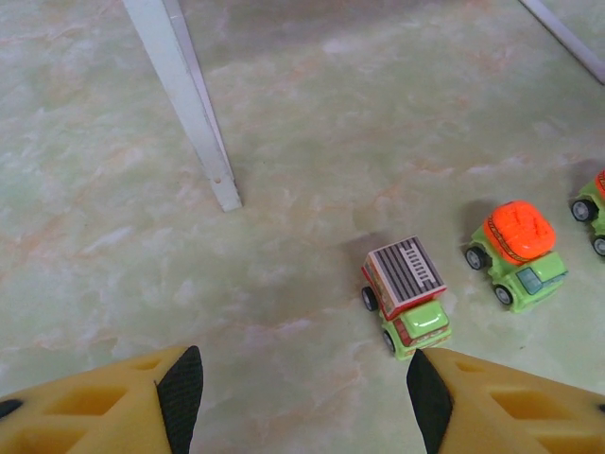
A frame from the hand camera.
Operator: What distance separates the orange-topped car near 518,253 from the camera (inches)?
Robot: Estimated at 6.9 inches.
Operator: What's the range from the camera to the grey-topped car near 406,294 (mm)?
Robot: Somewhere near 164 millimetres.
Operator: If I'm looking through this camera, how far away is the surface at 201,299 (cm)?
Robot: 20.4 centimetres.
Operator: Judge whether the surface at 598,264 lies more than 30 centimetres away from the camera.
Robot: no
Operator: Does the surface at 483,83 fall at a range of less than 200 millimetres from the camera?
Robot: no
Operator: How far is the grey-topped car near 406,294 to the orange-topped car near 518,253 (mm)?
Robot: Around 61 millimetres.
